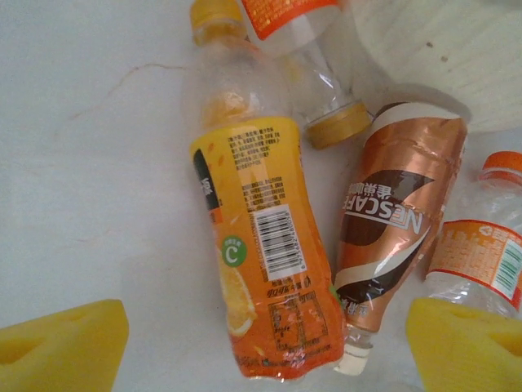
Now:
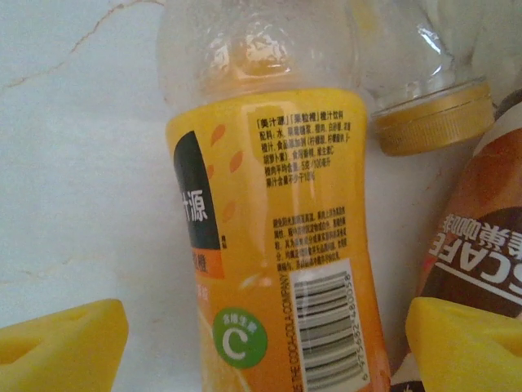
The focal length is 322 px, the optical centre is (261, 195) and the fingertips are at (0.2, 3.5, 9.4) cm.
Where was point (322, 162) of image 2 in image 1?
[264, 154]
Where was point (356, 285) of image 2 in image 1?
[293, 218]
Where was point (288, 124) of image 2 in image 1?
[243, 138]
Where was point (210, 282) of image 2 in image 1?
[217, 226]
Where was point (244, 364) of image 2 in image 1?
[237, 264]
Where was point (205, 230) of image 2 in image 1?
[212, 198]
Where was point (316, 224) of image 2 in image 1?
[264, 186]
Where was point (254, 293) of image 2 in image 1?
[238, 226]
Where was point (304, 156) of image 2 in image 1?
[253, 152]
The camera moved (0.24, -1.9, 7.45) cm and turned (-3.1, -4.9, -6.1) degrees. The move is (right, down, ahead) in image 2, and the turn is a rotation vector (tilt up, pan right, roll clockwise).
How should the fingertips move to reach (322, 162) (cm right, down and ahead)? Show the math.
Same point in image 1: (264, 154)
Lens distortion: small
Corrected for the turn = (264, 154) rotated by (3.1, 4.9, 6.1) degrees = (297, 138)
Shift in x = 297 - 322 = -25 px
Pixels from centre = 297 - 261 = 36 px
Depth = (focal length · move right - pixels from centre · move ahead) / shift = (322 · 0.24 - 36 · 7.45) / (-25) = (77.28 - 268.2) / (-25) = -190.92 / (-25) = 7.6 cm
Right of the camera = (x - centre x) · depth / focal length = (322 - 261) · 7.6 / 322 = 1.4 cm
Down from the camera = (y - centre y) · depth / focal length = (162 - 195) · 7.6 / 322 = -0.8 cm
Offset = (right, down, depth) - fingertips = (1.4, -0.8, 7.6) - (0.2, 3.5, 9.4) = (1.2, -4.3, -1.8) cm
Between the fingers? no
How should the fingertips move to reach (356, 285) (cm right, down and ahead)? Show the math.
Same point in image 1: (293, 218)
Lens distortion: small
Corrected for the turn = (293, 218) rotated by (3.1, 4.9, 6.1) degrees = (319, 206)
Shift in y = 206 - 285 = -79 px
Pixels from centre = 206 - 195 = 11 px
Depth = (focal length · move down - pixels from centre · move ahead) / shift = (322 · (-1.9) - 11 · 7.45) / (-79) = (-611.8 - 81.95) / (-79) = -693.75 / (-79) = 8.8 cm
Right of the camera = (x - centre x) · depth / focal length = (356 - 261) · 8.8 / 322 = 2.6 cm
Down from the camera = (y - centre y) · depth / focal length = (285 - 195) · 8.8 / 322 = 2.5 cm
Offset = (right, down, depth) - fingertips = (2.6, 2.5, 8.8) - (0.2, 3.5, 9.4) = (2.4, -1.0, -0.6) cm
Between the fingers? maybe
